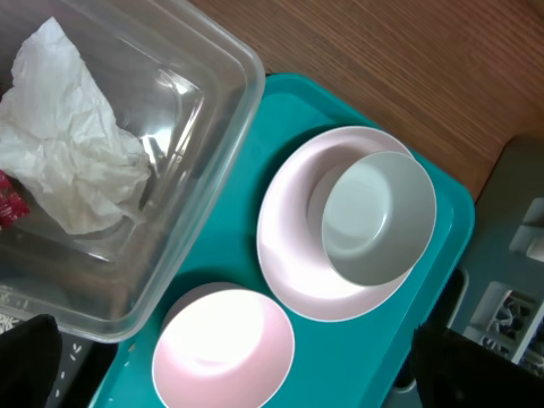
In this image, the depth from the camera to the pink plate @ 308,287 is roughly 14 inches.
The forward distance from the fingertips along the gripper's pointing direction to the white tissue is 6 inches.
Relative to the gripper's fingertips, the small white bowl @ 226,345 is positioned 0 inches to the left, 8 inches down and 7 inches forward.
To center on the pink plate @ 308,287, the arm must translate right.
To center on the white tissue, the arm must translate left.
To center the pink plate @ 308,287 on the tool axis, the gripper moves 3 inches to the right and 6 inches down.
